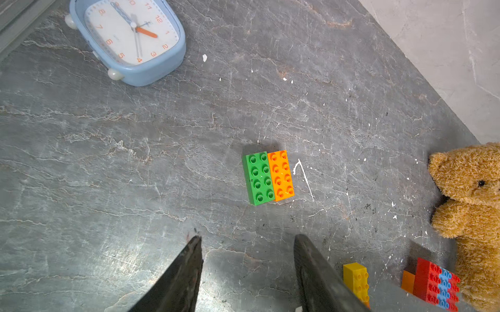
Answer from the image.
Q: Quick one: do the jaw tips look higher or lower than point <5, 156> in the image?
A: lower
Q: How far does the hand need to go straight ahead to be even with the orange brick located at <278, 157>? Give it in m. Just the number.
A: 0.16
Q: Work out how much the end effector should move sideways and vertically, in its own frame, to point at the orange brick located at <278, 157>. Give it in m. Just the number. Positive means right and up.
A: (0.04, -0.04)
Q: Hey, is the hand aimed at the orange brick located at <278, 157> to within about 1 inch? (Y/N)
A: N
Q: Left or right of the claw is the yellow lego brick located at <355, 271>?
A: right
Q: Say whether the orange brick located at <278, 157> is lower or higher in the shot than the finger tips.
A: higher
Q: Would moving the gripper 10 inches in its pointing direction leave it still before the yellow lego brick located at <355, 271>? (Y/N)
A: N
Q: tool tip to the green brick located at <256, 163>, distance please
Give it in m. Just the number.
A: 0.15
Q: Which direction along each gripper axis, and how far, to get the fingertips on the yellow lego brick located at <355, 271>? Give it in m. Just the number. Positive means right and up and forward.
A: (0.17, -0.20, 0.10)
